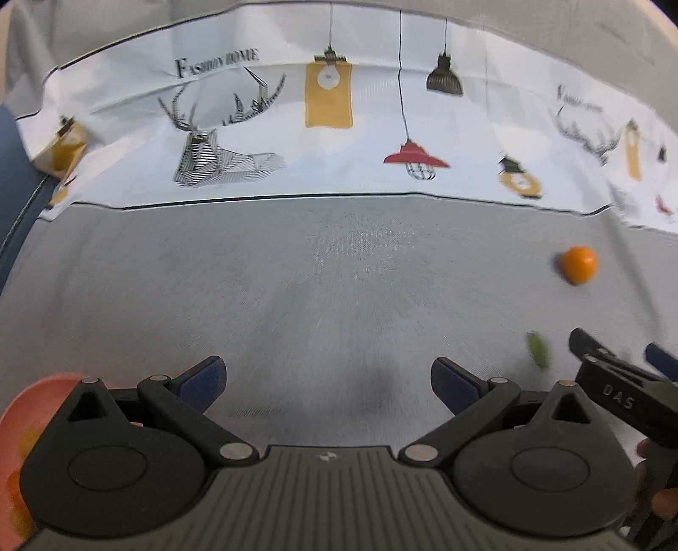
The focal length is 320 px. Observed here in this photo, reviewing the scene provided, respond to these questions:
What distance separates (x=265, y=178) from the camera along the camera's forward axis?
30.9 cm

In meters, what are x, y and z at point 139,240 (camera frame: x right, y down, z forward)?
(-0.180, -0.041, 0.256)

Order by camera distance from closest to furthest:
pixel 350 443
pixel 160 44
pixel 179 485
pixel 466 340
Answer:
pixel 179 485 → pixel 350 443 → pixel 466 340 → pixel 160 44

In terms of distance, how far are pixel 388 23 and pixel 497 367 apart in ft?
1.381

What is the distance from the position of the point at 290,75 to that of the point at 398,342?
34.5cm

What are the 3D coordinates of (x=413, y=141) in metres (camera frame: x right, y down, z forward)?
(0.103, -0.177, 0.355)

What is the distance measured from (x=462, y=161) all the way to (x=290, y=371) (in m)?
0.315

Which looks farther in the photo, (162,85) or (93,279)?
(162,85)

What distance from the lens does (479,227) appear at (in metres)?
0.279

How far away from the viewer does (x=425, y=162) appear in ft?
1.105

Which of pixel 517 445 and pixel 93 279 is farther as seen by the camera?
pixel 93 279

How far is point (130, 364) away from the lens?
0.622ft

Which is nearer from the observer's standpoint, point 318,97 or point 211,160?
point 211,160

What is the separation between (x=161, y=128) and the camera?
0.355 meters

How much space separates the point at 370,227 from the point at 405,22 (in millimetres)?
311

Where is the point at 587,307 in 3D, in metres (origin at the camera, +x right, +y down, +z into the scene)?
(0.247, 0.023, 0.229)

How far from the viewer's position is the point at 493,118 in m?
0.375

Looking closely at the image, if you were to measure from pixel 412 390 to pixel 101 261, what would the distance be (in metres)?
0.286

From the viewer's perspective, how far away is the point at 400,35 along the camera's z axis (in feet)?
1.052

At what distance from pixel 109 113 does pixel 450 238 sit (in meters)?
0.475

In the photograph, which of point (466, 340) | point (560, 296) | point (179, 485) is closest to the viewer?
point (179, 485)

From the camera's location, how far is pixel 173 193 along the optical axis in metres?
0.294

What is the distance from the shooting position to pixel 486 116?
0.374m
